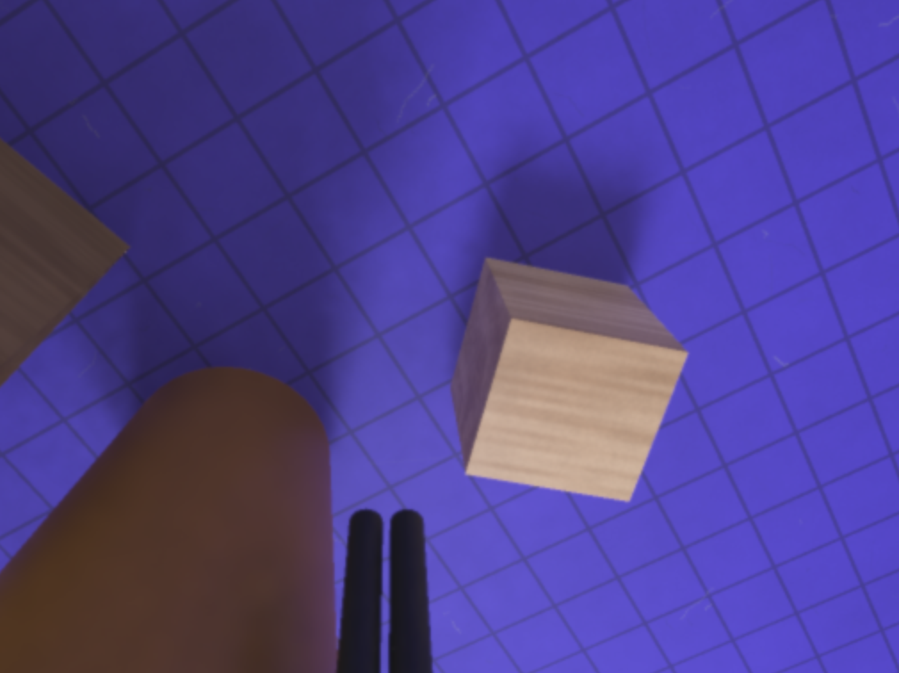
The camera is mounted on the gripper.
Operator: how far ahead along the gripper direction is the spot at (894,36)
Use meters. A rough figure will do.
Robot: 0.06 m.
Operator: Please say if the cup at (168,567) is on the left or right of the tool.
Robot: Left.
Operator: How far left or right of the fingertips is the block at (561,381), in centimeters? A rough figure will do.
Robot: 3 cm to the right.
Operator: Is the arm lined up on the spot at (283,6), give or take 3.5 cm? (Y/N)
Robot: N.
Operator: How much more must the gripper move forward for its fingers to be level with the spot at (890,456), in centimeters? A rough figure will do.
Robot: 6 cm.
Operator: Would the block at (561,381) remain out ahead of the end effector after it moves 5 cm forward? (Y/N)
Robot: N.
